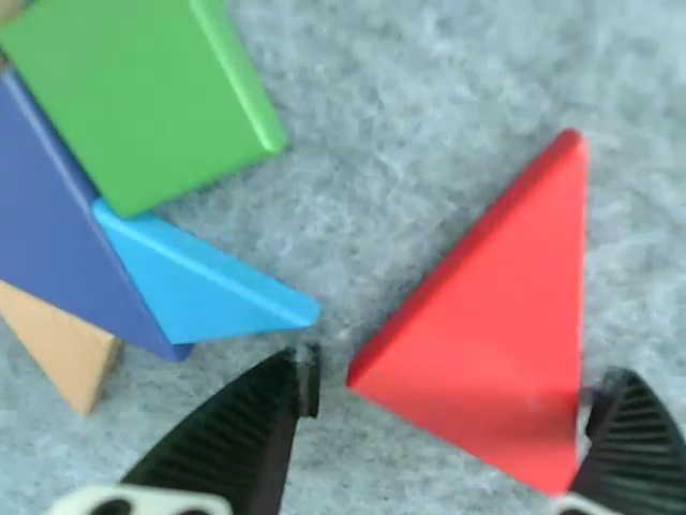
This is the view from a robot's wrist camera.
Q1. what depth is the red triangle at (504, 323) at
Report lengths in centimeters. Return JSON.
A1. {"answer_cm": 8.8}

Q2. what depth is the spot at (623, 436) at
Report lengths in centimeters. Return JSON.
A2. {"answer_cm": 8.7}

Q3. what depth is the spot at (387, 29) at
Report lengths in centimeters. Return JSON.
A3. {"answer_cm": 7.7}

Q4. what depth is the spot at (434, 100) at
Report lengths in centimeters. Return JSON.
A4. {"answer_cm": 8.2}

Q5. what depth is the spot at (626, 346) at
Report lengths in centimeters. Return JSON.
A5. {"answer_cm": 10.0}

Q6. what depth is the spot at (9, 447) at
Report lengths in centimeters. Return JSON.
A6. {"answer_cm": 14.8}

